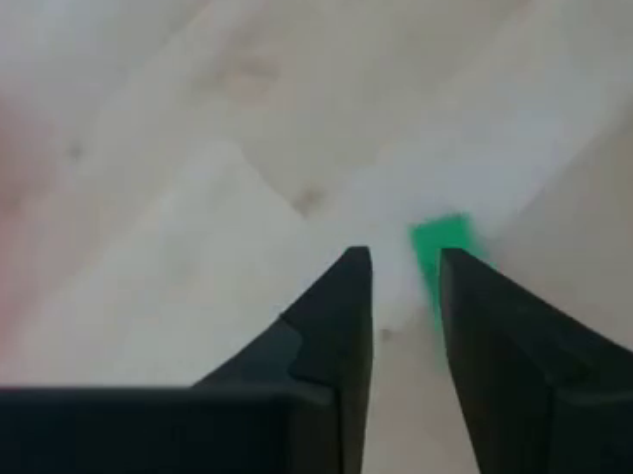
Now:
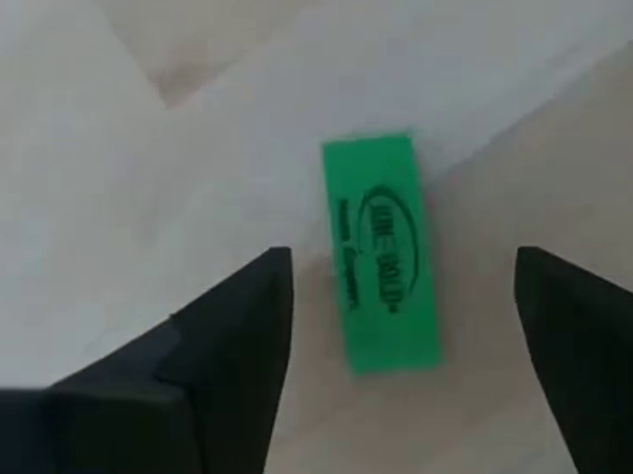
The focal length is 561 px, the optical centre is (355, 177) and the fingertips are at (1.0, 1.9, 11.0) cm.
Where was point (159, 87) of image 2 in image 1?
[294, 206]
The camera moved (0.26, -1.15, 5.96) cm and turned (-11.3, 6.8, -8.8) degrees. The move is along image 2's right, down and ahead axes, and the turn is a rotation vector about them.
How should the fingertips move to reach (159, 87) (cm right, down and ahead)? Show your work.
Same point in image 1: (294, 206)
Lens distortion: small
Without the rotation = (294, 206) rotated by (11.3, -6.8, 8.8) degrees = (229, 79)
Parallax in x = 229 − 159 = 70 px
Pixels from centre = 229 − 355 = -126 px
Depth = (focal length × move right − pixels from centre × move ahead) ÷ parallax = (561 × 0.26 − (-126) × 5.96) ÷ 70 = (145.86 − (-750.96)) ÷ 70 = 896.82 ÷ 70 = 12.8 cm
Right of the camera = (x − centre x) × depth ÷ focal length = (159 − 355) × 12.8 ÷ 561 = -4.5 cm
Down from the camera = (y − centre y) × depth ÷ focal length = (87 − 177) × 12.8 ÷ 561 = -2.1 cm
From the fingertips = (right, down, depth) − fingertips = (-4.5, -2.1, 12.8) − (1.0, 1.9, 11.0) = (-5.5, -4.0, 1.8) cm
Between the fingers? no
